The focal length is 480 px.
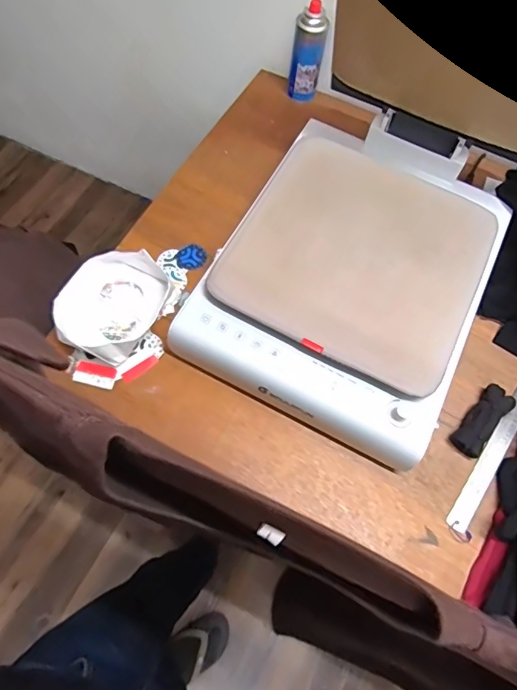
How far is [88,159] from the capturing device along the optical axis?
1.934m

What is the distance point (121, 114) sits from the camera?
71.42 inches

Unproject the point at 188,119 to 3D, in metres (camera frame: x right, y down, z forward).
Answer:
(-0.282, -0.907, 1.905)

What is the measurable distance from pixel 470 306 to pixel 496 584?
408mm

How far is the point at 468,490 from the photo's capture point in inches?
29.13

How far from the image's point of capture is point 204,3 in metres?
1.643

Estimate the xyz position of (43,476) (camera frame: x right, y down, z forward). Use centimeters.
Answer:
(-65.7, 40.0, 146.0)

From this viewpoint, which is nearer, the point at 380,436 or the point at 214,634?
the point at 380,436

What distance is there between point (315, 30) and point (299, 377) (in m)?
0.721

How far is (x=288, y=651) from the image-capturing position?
130.8 centimetres

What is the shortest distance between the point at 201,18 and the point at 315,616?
1856 mm

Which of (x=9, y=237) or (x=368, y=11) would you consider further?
(x=9, y=237)

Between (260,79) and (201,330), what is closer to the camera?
(201,330)

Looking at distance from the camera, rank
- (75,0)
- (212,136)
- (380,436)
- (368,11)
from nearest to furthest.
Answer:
(380,436) < (368,11) < (212,136) < (75,0)

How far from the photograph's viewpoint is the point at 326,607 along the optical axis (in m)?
0.669

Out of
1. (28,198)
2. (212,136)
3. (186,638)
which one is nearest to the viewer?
(212,136)

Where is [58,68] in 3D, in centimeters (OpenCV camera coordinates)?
(-69.7, -96.5, 164.5)

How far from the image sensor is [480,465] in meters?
0.760

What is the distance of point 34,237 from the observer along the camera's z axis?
1.049 metres

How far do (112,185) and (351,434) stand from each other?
1609 millimetres

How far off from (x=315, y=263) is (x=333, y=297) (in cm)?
6.2

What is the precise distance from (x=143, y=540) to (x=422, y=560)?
36.99 inches

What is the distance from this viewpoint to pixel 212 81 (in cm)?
185.9
